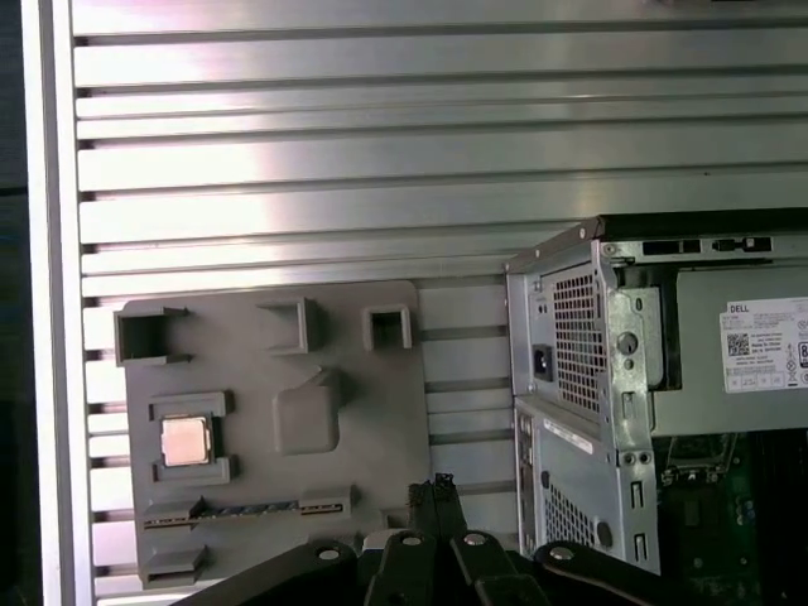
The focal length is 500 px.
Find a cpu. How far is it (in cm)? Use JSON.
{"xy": [184, 441], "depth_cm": 35.1}
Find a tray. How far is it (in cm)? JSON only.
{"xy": [380, 417], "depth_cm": 37.3}
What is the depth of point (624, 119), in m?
0.398
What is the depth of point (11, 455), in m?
1.170
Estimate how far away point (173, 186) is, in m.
0.377
